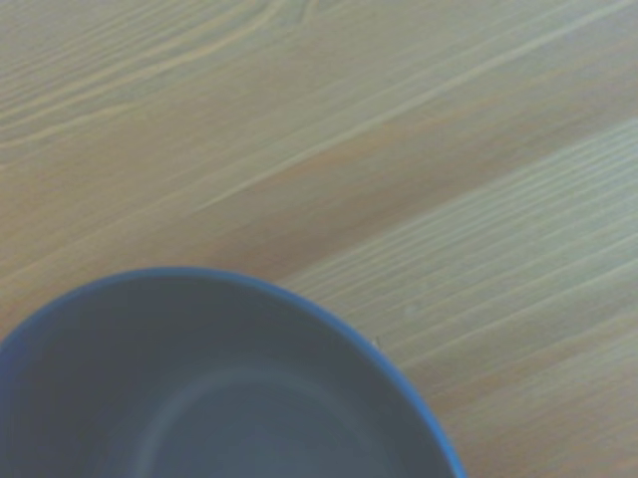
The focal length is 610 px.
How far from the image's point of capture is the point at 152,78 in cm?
22.7

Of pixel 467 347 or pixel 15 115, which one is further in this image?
pixel 15 115

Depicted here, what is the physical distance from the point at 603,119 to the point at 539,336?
7.3 centimetres

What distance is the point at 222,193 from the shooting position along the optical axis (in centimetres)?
21.6

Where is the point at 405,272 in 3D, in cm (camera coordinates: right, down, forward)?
(2.9, 1.0, 20.2)

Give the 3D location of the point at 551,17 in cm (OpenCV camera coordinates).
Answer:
(7.9, -7.6, 20.8)

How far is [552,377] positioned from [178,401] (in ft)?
0.39

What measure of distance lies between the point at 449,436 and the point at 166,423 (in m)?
0.09

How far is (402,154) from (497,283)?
2.10 inches

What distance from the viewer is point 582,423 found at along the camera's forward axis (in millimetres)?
186

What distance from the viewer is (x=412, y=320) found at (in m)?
0.20

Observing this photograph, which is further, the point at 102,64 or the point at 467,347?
the point at 102,64

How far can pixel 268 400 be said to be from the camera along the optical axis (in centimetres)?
20.0

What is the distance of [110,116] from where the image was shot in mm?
228

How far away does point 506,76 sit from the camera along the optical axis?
0.21m

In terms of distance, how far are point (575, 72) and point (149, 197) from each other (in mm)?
151

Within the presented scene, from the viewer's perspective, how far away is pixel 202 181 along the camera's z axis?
218 millimetres

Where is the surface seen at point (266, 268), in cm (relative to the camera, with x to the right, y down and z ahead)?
(-1.7, 0.9, 20.8)

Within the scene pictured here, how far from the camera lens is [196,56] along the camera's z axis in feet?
0.74
